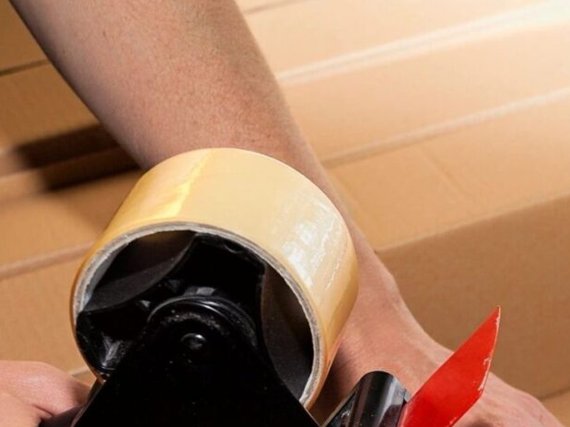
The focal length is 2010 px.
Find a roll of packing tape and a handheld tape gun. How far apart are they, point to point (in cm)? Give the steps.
Roll of packing tape: at (241, 225), depth ≈ 69.6 cm
Handheld tape gun: at (244, 386), depth ≈ 70.7 cm
Difference across the image ≈ 5.5 cm
Depth difference = 70.7 - 69.6 = 1.1 cm
Distance = √(difference across the image² + depth difference²) = √(5.5² + 1.1²) = 5.6 cm
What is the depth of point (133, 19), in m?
0.97
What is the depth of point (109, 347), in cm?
72.1
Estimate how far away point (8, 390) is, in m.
0.81
